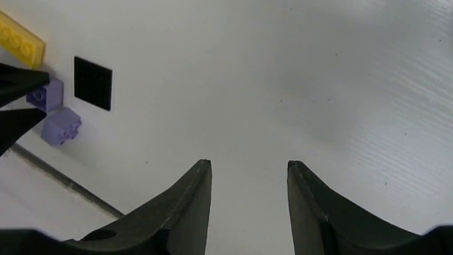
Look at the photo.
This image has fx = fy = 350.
1. To lose sight of the yellow brick at 17,39 as quickly as possible by panning, which way should the camera go, left or right? Return JSON.
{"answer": "right"}
2. Suppose a half-photo thumbnail must exclude the yellow brick at 17,39. Which half, left or right, should it show? Return JSON.
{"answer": "right"}
